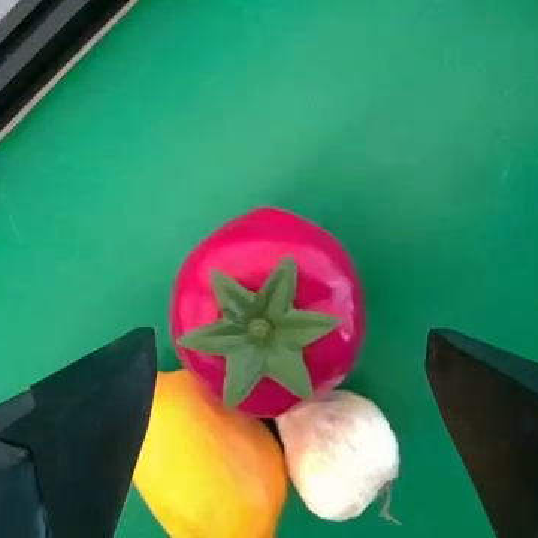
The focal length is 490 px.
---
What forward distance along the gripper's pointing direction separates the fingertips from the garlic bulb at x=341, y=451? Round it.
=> 0.04 m
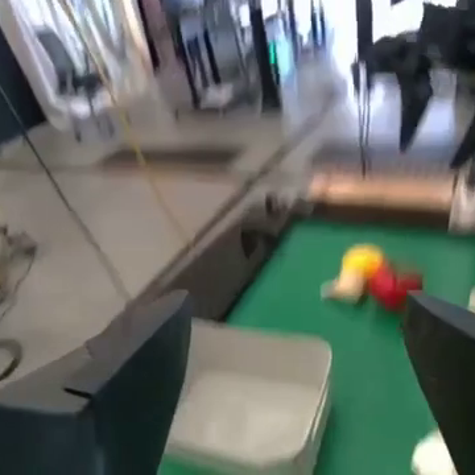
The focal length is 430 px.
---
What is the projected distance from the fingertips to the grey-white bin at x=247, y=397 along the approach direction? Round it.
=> 0.33 m
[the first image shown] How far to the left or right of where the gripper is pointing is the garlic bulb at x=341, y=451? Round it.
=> right 0.02 m
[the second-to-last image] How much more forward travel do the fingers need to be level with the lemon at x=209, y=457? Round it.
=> 0.04 m
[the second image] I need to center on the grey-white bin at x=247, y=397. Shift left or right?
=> left
